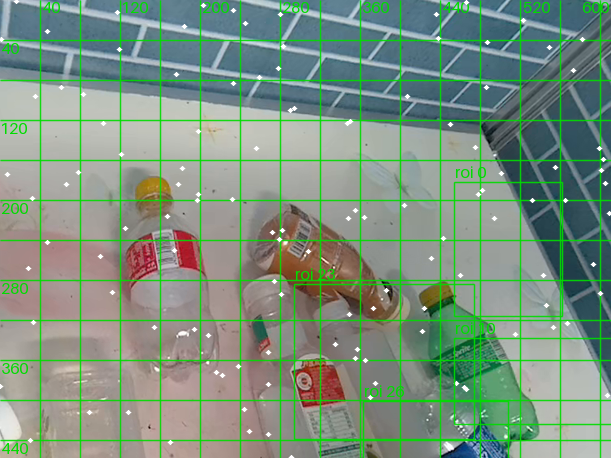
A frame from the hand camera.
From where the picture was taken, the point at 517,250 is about 31.1 in away.
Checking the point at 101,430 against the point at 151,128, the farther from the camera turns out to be the point at 151,128.
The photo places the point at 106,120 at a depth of 20.5 in.
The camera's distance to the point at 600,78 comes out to 33.2 in.
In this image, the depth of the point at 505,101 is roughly 35.9 in.
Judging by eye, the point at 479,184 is 32.3 in from the camera.
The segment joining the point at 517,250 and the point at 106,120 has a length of 21.5 in.
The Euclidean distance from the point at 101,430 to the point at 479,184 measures 24.4 in.
